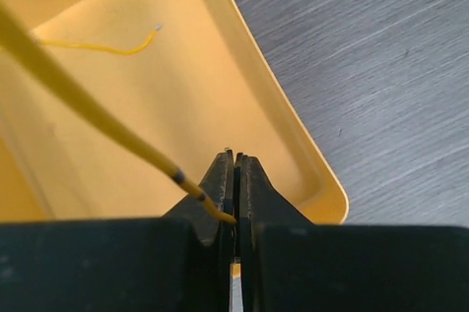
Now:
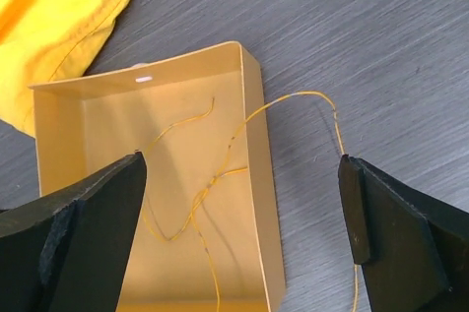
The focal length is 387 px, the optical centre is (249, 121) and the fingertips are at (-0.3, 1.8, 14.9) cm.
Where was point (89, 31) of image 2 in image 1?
out of view
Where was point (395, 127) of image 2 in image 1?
[378, 120]
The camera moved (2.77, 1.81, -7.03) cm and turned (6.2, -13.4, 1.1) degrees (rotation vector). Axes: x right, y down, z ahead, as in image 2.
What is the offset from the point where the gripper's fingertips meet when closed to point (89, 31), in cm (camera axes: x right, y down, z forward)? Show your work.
Match in image 1: out of view, so can't triangulate
Estimated depth ≈ 33.9 cm
Right of the camera ≈ -14.2 cm
Down from the camera ≈ -7.9 cm
Offset = (right, down, depth) - fingertips = (-14.2, -7.9, 33.9) - (-0.3, 1.8, 14.9) = (-13.9, -9.7, 19.0) cm
Is that point where the fingertips would close? no
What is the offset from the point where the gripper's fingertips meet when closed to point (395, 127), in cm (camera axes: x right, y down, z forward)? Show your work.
Match in image 1: (378, 120)
Lens distortion: small
With the camera's turn undone = (378, 120) rotated by (-6.2, 13.4, -1.1) degrees = (491, 161)
Disparity in x = 491 - 395 = 96 px
Pixels from centre = 491 - 249 = 242 px
Depth = (focal length × move right - pixels from centre × move ahead) / disparity = (387 × 2.77 - 242 × (-7.03)) / 96 = (1071.99 - (-1701.26)) / 96 = 2773.25 / 96 = 28.9 cm
Right of the camera = (x - centre x) × depth / focal length = (395 - 249) × 28.9 / 387 = 10.9 cm
Down from the camera = (y - centre y) × depth / focal length = (127 - 121) × 28.9 / 387 = 0.4 cm
Offset = (right, down, depth) - fingertips = (10.9, 0.4, 28.9) - (-0.3, 1.8, 14.9) = (11.2, -1.4, 14.0) cm
Is that point where the fingertips would close? no
